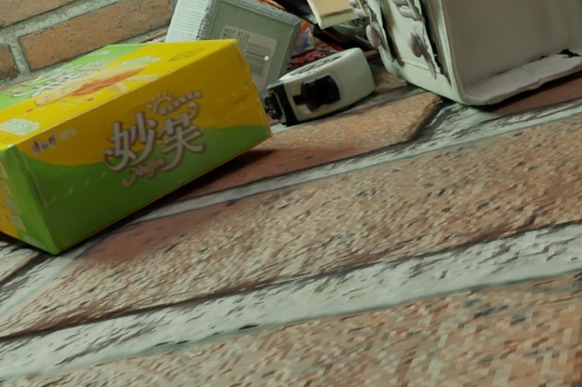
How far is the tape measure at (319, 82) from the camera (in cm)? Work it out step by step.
Endpoints: (266, 111), (371, 69)
Real span ≈ 7.9 cm
Apparent span = √((371 − 266)² + (111 − 69)²) = 113 px
Focal length ≈ 990 px
Distance = focal length × real span ÷ apparent span = 990 × 7.9 ÷ 113 = 69.2 cm
